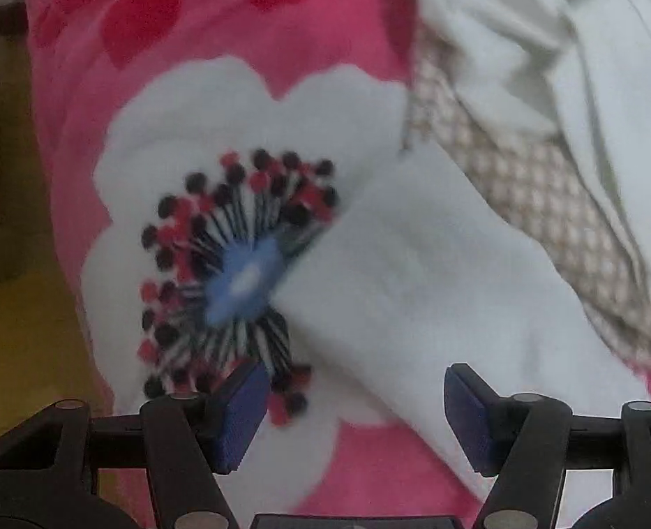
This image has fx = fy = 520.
Prompt: does the camera sit more than 10 cm from the folded white cloth seen at (425,274)
Response: yes

Prompt: Need depth of the spot at (531,365) from the camera.
Response: about 24.8 cm

Prompt: Tell me how far it is between the spot at (142,239) and the folded white cloth seen at (425,274).
Response: about 13.3 cm

Prompt: dist the spot at (288,8) to the spot at (174,326)?
Response: about 18.0 cm

Prompt: i need the depth for the spot at (437,255)
Response: about 23.9 cm

Prompt: From this vantage point, how far off is the spot at (288,8)?
Response: about 26.4 cm

Prompt: How far is the spot at (609,257) from the spot at (441,6)?
Response: about 16.7 cm

Prompt: Please estimate how far the spot at (531,365) lies from the spot at (437,255).
Response: about 7.8 cm

